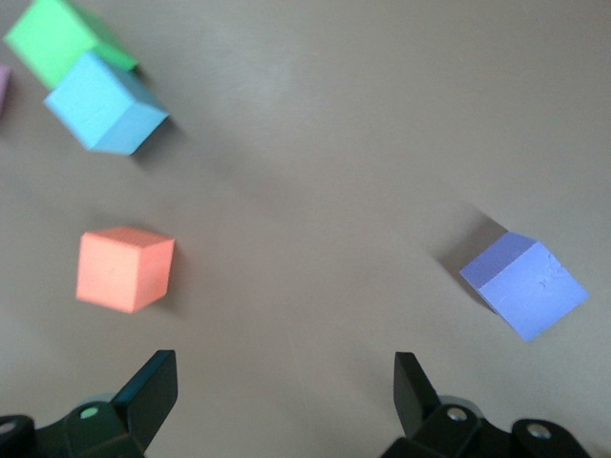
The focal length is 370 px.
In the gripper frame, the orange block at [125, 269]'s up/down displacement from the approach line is 1.4 cm up.
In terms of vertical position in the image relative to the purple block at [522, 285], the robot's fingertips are further down.
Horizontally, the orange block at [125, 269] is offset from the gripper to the left.
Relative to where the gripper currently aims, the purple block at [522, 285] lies 18.0 cm to the right and 0.9 cm up.
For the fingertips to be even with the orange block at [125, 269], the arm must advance 17.2 cm.
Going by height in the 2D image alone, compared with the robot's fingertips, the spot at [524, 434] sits lower.
